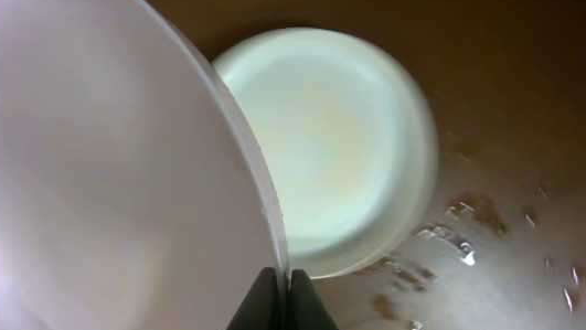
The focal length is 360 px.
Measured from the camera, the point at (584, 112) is 31.0 cm away.
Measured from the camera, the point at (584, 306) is 32.4 cm away.
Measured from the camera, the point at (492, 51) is 29.6 cm away.
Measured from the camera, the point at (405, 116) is 27.8 cm away.
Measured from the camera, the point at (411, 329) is 30.6 cm away.
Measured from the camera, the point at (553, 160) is 31.0 cm away.
